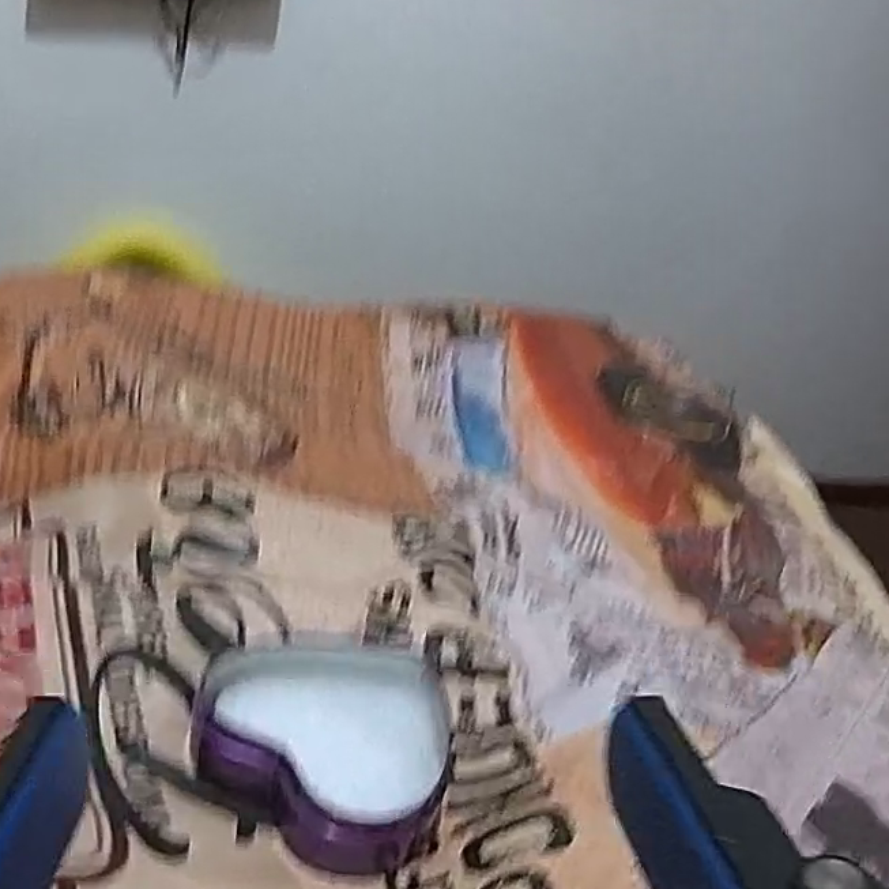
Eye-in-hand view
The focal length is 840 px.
[request] How about the purple heart-shaped box, does it exceed 7.5 centimeters across?
[reply] yes
[request] What's the depth to the purple heart-shaped box (cm)? Digits only.
[reply] 31.5
